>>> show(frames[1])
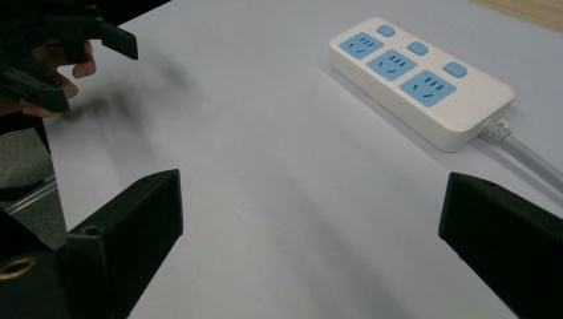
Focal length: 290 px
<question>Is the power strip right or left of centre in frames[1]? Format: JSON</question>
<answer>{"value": "right"}</answer>
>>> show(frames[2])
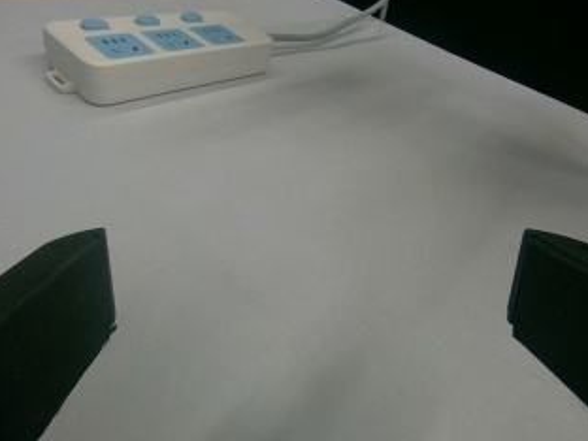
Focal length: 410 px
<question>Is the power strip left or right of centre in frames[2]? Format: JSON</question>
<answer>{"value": "left"}</answer>
